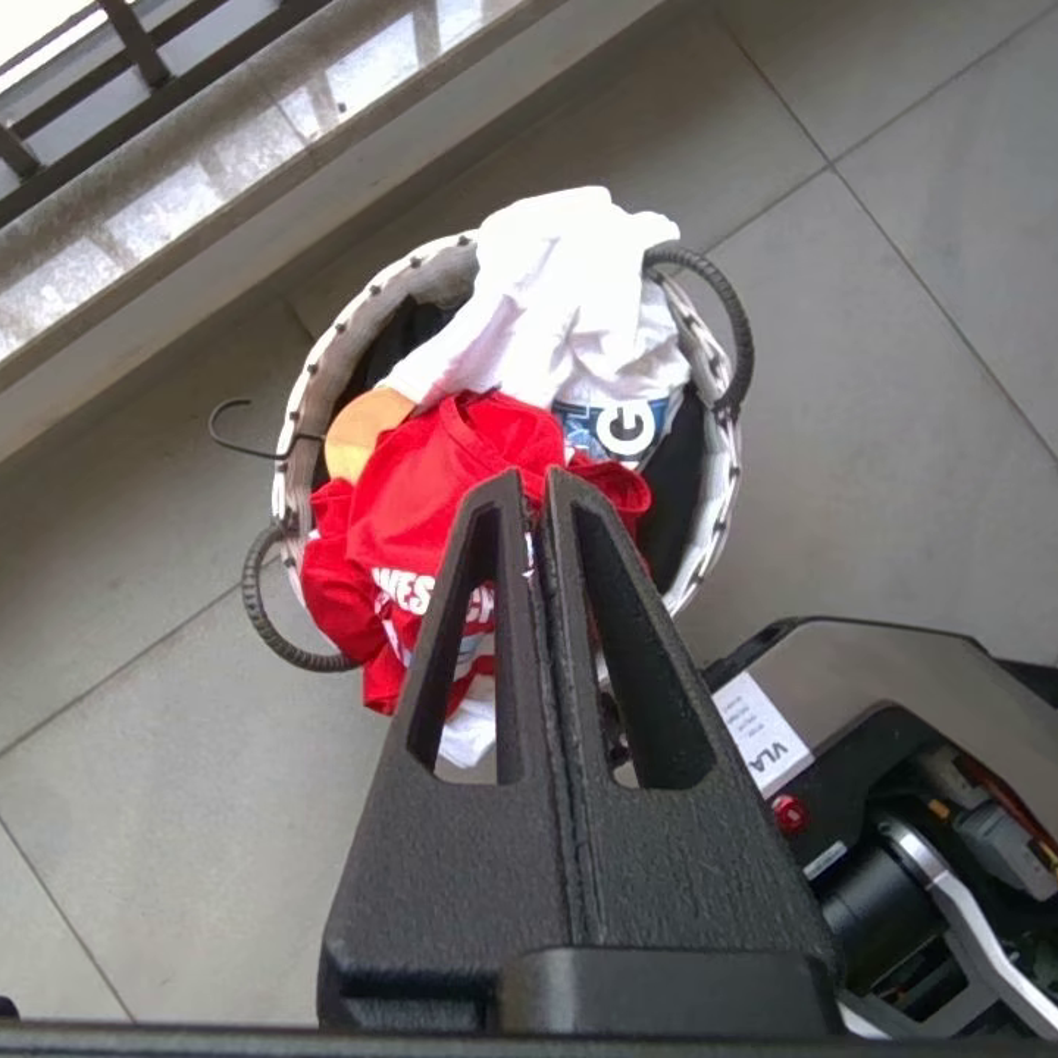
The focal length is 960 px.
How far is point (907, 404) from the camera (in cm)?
111.1
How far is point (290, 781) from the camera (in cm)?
114.7
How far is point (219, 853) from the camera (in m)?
1.143
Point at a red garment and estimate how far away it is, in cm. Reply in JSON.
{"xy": [481, 435], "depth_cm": 73.2}
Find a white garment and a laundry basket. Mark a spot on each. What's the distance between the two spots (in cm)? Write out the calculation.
White garment: at (559, 335), depth ≈ 75.2 cm
Laundry basket: at (428, 276), depth ≈ 79.8 cm
Gap across the image ≈ 11.9 cm
Depth gap = 79.8 − 75.2 = 4.6 cm
Total distance = √(gap across the image² + depth gap²) = √(11.9² + 4.6²) = 12.8 cm
